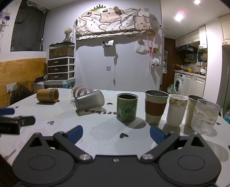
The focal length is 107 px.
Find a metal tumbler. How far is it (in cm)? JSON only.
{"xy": [191, 110], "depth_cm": 28.9}
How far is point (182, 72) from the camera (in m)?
2.407
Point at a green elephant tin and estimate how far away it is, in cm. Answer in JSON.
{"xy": [127, 109], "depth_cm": 34.1}
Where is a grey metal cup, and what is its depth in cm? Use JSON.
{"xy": [90, 101], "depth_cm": 41.1}
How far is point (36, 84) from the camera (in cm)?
106.5
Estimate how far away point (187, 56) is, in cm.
268.0
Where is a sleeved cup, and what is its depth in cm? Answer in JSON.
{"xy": [156, 108], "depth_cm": 31.3}
